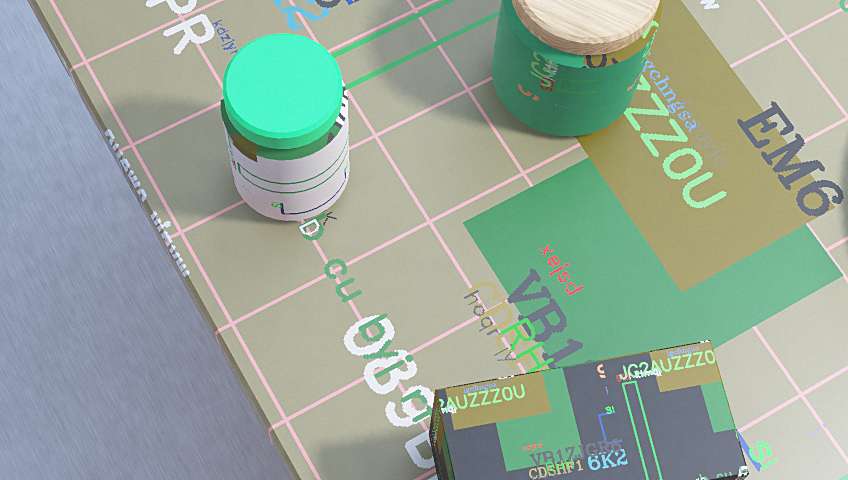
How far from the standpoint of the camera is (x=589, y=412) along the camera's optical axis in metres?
0.649

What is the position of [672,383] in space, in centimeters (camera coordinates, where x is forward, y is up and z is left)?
(65.5, -6.4, -11.1)

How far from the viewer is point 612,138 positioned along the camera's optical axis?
78.8 cm

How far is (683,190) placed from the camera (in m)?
0.777

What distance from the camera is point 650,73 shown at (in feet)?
2.639

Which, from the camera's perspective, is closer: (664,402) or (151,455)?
(664,402)

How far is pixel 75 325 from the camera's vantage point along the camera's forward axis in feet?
4.637

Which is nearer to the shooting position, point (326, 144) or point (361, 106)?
point (326, 144)

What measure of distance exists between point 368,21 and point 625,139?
156mm

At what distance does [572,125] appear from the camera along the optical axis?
0.769m

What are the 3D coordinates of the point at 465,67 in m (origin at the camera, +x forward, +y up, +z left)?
(0.802, 0.094, -0.023)

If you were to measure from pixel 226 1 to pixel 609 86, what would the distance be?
8.79 inches

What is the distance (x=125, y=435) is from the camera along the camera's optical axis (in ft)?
4.503

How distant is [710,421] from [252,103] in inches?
9.97

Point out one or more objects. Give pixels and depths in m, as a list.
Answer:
- jar [286, 126]: 0.676 m

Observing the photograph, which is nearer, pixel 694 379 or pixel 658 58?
pixel 694 379

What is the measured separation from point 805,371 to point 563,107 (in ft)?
0.594

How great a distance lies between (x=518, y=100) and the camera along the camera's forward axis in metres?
0.767
